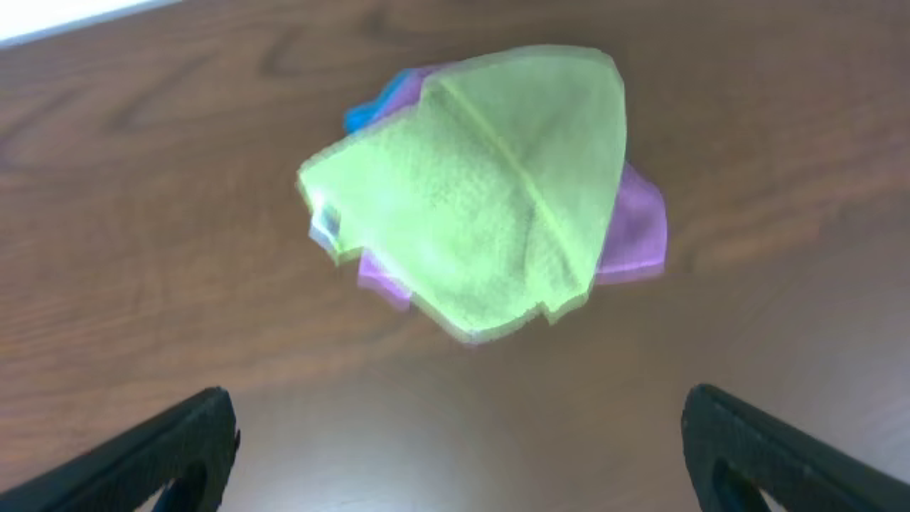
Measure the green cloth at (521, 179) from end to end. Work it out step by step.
True span: about 18.6 cm
Edges: (386, 267), (625, 113)
Span in pixels = sqrt((625 - 386)^2 + (267 - 113)^2) = 284 px
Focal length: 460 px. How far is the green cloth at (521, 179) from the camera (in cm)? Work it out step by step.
Distance from the camera = focal length * true span / span in pixels = 460 * 18.6 / 284 = 30.1 cm
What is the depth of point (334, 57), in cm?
38.2
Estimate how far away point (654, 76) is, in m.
0.368
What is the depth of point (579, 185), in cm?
29.3
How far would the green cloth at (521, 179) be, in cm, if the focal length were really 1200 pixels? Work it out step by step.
Distance from the camera = focal length * true span / span in pixels = 1200 * 18.6 / 284 = 78.6 cm
